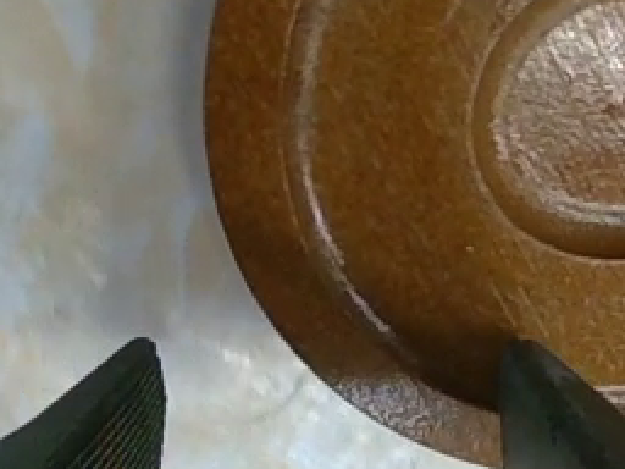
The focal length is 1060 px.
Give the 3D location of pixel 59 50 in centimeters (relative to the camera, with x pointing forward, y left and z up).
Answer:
(14.3, 3.4, 2.5)

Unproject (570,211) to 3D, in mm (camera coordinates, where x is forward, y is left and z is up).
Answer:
(141, -34, 3)

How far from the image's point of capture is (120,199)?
15.1 cm

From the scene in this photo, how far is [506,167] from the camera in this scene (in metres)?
0.139

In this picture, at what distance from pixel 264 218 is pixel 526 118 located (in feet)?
0.120

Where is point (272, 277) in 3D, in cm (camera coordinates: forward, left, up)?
(14.2, 0.5, -0.6)

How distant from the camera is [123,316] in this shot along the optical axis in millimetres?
158

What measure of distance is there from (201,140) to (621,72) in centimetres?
5.7

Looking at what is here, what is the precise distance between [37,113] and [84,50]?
0.037ft

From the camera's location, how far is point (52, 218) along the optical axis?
152mm

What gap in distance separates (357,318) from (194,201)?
2.9 centimetres

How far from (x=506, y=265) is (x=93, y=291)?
0.198 ft

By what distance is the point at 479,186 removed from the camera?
0.139m

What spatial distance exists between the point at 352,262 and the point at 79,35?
0.048 metres

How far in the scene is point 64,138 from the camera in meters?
0.148

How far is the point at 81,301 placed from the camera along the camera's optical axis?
0.157m

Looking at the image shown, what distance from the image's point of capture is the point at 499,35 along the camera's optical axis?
5.25 inches

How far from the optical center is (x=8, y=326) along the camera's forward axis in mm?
159
